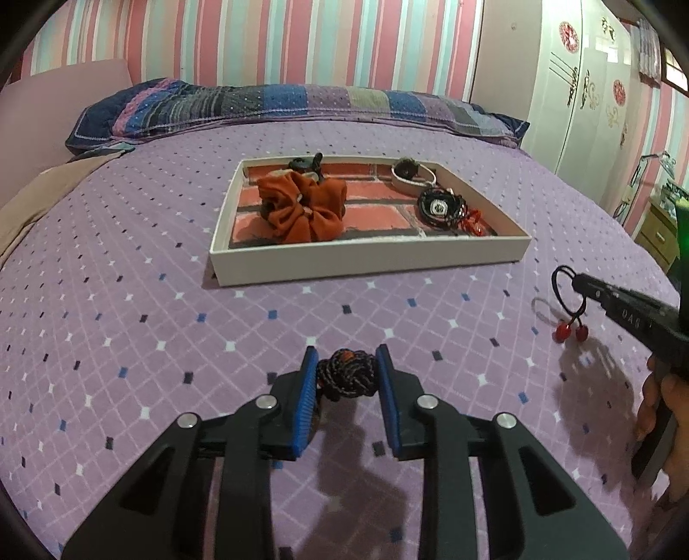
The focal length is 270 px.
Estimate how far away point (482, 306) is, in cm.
20.8
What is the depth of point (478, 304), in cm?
20.9
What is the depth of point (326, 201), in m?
0.232
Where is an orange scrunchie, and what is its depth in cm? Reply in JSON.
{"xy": [314, 216], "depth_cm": 22.2}
